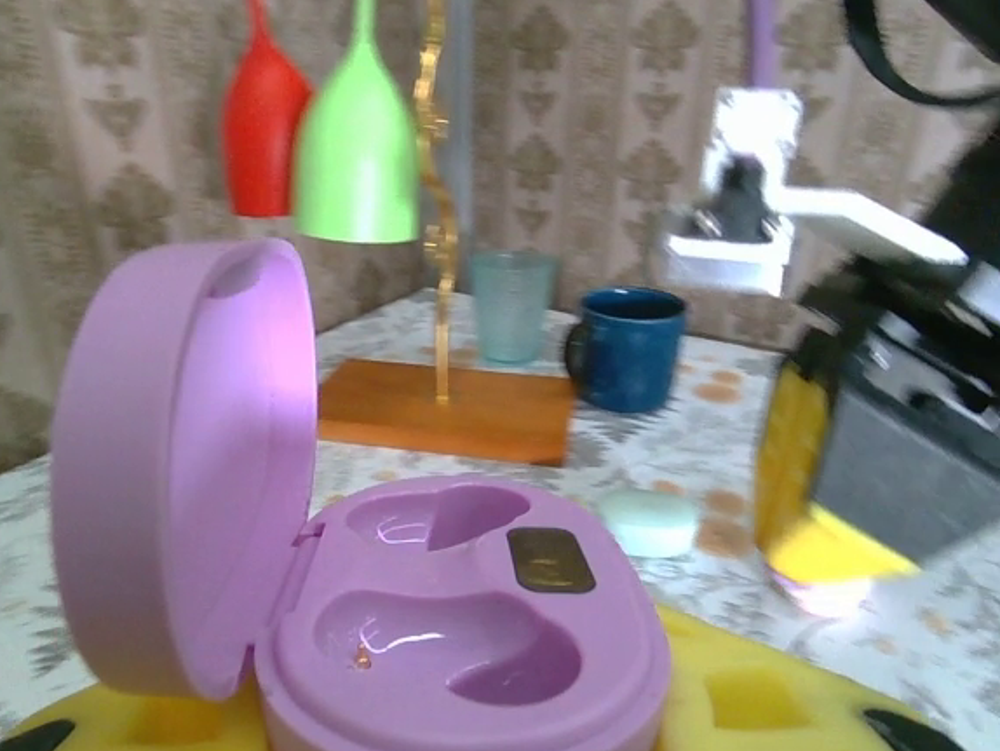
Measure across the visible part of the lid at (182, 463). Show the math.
Actual size ≈ 3.6 cm
Endpoints: (173, 694), (191, 245)
Apparent size = √((191 - 173)² + (694 - 245)²) = 449 px
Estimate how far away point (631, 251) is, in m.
0.79
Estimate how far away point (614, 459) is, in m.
0.50
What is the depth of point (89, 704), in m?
0.06
